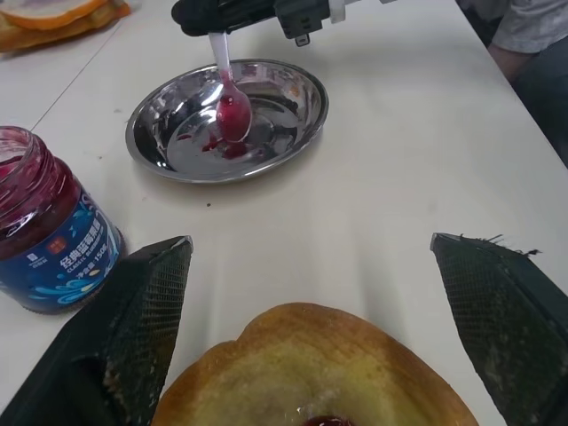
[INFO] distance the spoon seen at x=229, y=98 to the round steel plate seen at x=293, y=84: 5.3 cm
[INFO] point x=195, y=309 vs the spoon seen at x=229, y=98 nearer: point x=195, y=309
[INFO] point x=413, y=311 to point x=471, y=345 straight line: 8.3 cm
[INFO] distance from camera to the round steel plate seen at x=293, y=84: 25.6 cm
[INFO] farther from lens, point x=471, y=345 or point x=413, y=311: point x=413, y=311
